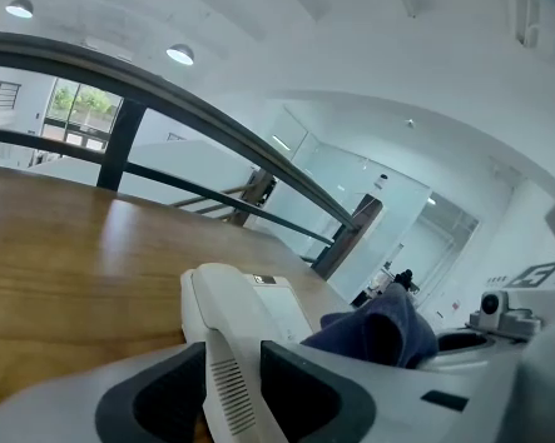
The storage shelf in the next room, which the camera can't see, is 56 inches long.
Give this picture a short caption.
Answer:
Gripper reaching toward a white telephone
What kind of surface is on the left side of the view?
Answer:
A brown wooden surface
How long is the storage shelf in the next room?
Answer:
The storage shelf in the next room is 56 inches long.
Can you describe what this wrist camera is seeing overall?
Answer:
The camera looks across a brown wooden surface in a bright, white-walled interior, with a white corded-style phone between two dark gripper fingers. A dark blue cloth lies to the right of the phone, near some pale equipment. Behind them are a dark railing, frosted glass panels and a window with greenery outside.
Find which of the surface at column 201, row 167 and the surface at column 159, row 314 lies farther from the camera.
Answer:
The surface at column 201, row 167
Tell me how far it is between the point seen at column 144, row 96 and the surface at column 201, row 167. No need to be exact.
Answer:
Around 1.9m
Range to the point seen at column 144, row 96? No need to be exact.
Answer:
Around 0.4m
